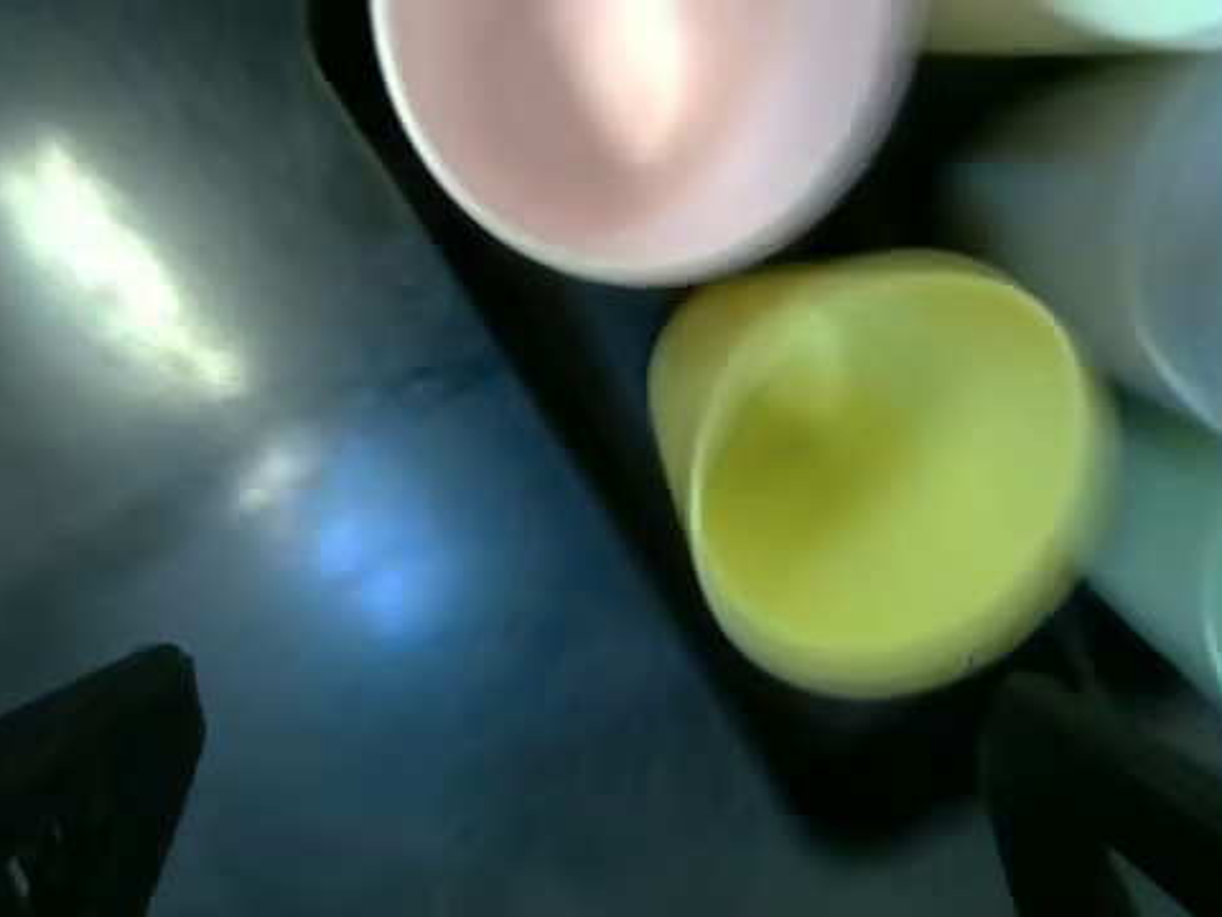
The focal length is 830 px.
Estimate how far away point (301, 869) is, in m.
0.257
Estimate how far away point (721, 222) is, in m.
0.139
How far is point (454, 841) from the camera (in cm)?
26.1
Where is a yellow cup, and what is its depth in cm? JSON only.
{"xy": [846, 510], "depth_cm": 18.2}
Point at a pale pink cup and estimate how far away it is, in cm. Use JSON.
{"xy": [647, 131], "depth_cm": 20.1}
